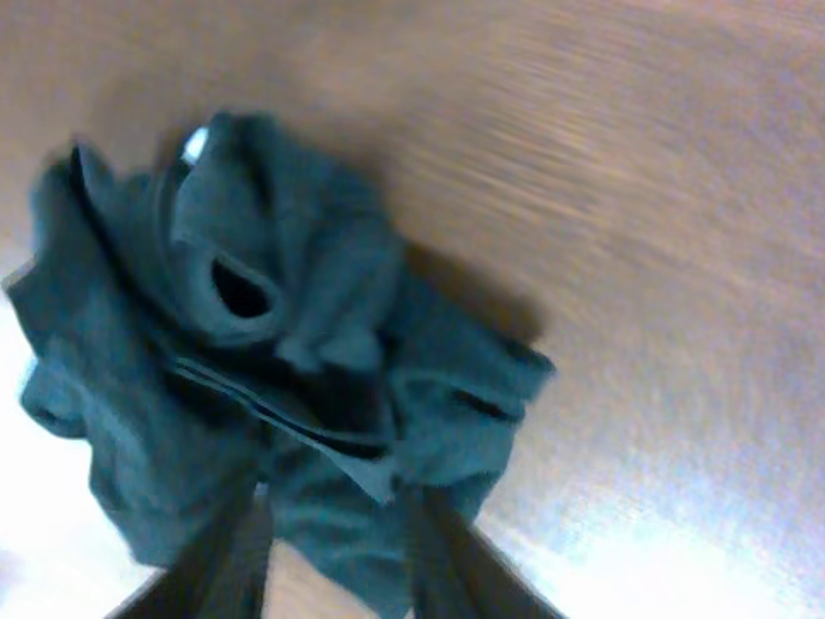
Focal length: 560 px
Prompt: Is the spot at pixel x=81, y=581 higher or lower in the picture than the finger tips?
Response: lower

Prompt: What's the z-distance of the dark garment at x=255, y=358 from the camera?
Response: 21.6 cm

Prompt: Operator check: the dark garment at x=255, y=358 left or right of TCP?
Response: left

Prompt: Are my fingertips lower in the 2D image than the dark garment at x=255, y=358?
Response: yes

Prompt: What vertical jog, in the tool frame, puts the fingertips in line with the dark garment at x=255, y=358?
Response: 3.6 cm down

